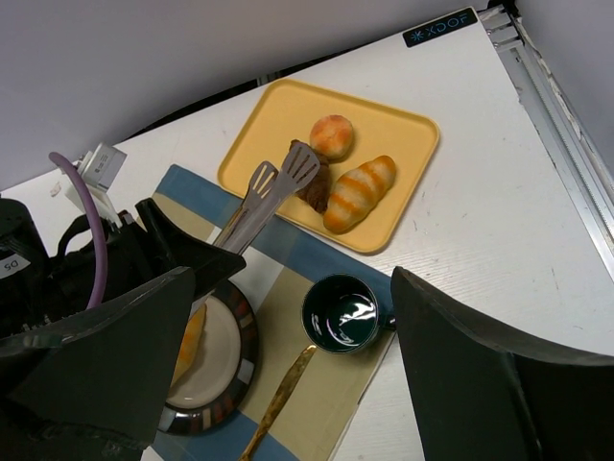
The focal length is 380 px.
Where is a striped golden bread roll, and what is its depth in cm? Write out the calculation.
Location: (361, 187)
Opposite edges: (325, 227), (389, 156)
Size in pixels = √((389 − 325)² + (227 − 156)²) = 96 px
Physical size ≈ 13.1 cm
Distance from the camera = focal length × physical size ÷ size in pixels = 380 × 13.1 ÷ 96 = 51.9 cm
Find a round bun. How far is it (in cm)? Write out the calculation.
Location: (331, 136)
Opposite edges: (321, 154), (343, 117)
Size in pixels = √((343 − 321)² + (154 − 117)²) = 43 px
Physical size ≈ 6.4 cm
Distance from the camera = focal length × physical size ÷ size in pixels = 380 × 6.4 ÷ 43 = 56.6 cm
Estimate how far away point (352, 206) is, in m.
0.51
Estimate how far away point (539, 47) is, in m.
0.55
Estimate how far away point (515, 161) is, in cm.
49.0
